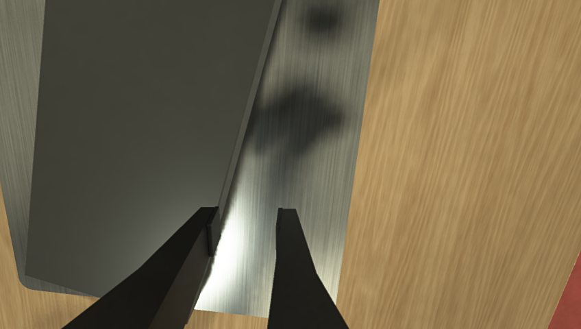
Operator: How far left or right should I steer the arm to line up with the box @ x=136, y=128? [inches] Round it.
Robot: Left by 2 inches
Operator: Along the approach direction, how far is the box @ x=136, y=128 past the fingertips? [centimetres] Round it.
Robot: About 3 centimetres
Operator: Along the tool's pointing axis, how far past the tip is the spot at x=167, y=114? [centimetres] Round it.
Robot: About 3 centimetres
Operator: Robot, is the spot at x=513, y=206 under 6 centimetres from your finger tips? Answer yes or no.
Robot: No
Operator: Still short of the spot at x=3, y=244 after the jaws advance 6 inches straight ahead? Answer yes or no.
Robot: No
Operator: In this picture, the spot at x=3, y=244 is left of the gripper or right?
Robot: Left
